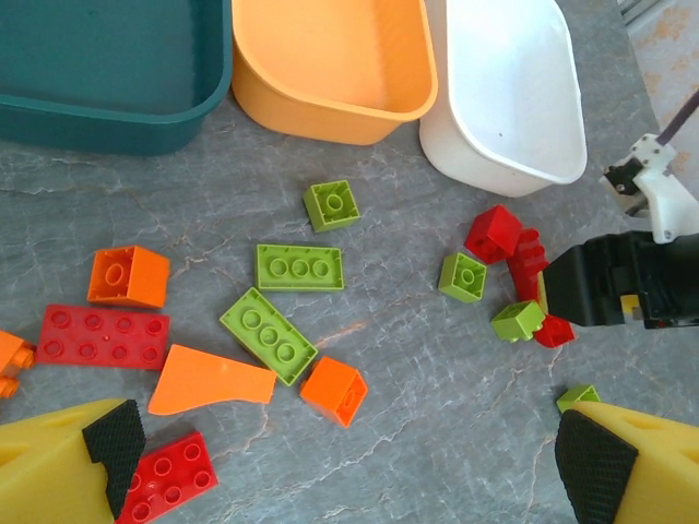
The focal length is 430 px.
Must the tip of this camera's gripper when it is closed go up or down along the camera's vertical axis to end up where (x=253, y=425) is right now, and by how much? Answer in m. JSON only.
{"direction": "down", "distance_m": 0.071}

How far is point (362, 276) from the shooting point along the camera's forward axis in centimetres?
34.2

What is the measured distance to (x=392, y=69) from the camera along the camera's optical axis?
0.398m

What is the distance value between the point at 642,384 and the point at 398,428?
0.307 metres

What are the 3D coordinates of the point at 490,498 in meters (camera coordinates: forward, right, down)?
(0.337, 0.116, 0.186)

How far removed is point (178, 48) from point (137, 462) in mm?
320

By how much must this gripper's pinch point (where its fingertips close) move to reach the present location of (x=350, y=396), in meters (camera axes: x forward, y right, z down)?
(0.198, 0.003, 0.056)

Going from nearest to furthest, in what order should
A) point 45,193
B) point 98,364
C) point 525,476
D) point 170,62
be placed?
point 98,364 → point 45,193 → point 170,62 → point 525,476

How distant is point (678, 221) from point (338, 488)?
0.978ft

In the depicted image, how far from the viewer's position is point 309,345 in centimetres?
29.5

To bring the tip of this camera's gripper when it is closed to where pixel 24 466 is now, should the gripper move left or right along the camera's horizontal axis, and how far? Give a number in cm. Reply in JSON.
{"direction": "left", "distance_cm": 4.8}

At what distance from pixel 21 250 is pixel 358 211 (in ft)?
0.761

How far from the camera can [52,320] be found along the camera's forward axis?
22.8 cm

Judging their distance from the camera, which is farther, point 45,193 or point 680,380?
point 680,380

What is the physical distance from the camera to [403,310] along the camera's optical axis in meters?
0.350

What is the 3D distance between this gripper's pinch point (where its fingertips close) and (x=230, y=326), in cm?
19.6

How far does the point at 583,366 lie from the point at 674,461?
0.409m

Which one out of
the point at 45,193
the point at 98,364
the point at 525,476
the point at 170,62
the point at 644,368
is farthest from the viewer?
the point at 644,368

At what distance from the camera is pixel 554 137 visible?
0.441m

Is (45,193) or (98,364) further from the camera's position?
(45,193)

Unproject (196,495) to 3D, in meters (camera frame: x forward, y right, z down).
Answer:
(0.237, -0.082, 0.129)

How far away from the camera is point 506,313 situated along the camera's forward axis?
0.380m

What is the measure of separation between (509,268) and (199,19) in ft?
1.133

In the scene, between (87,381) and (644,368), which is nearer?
(87,381)

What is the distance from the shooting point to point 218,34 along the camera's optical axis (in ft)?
0.919

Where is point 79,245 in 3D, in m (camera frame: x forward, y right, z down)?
(0.263, -0.163, -0.011)

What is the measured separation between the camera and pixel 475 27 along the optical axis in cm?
48.8
